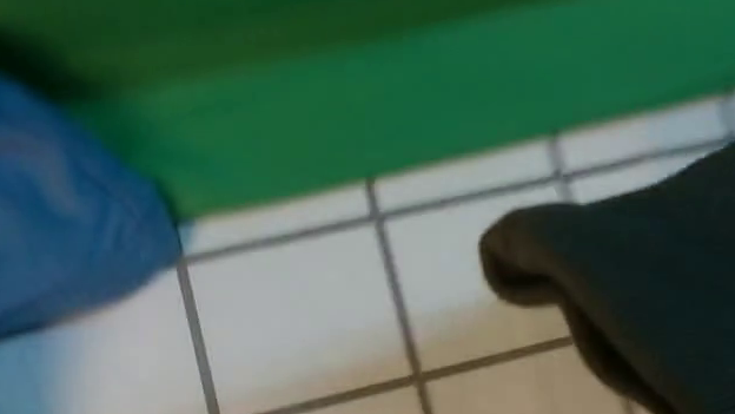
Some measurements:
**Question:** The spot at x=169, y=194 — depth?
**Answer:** Roughly 24.0 cm

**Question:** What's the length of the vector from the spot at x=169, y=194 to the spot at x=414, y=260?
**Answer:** Roughly 5.7 cm

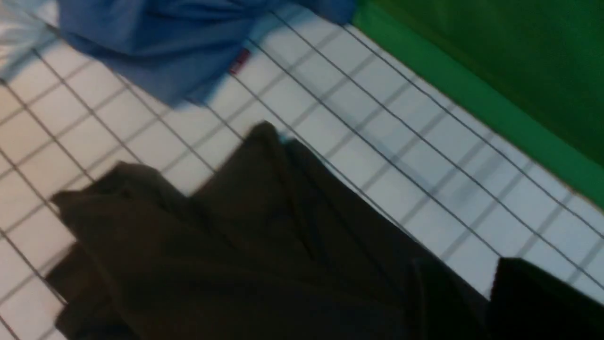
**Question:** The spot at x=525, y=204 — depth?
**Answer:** Roughly 39.1 cm

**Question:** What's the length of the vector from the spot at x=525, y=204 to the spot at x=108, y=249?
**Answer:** Roughly 35.9 cm

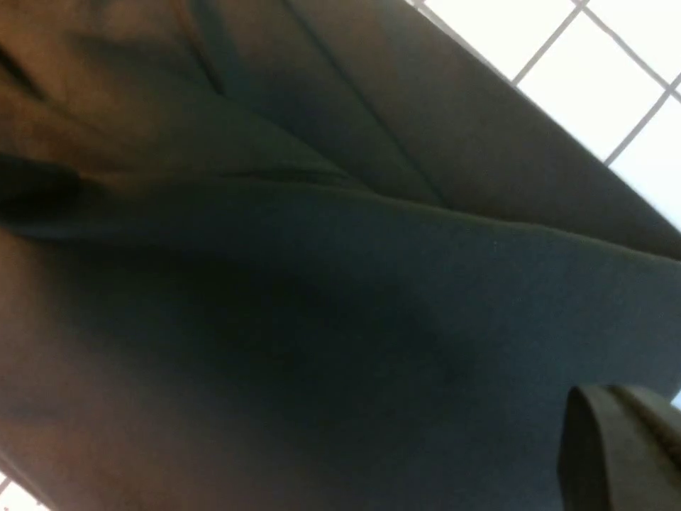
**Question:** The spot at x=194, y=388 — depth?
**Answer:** Roughly 23.7 cm

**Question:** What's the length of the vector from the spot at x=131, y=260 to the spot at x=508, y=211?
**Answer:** Roughly 14.3 cm

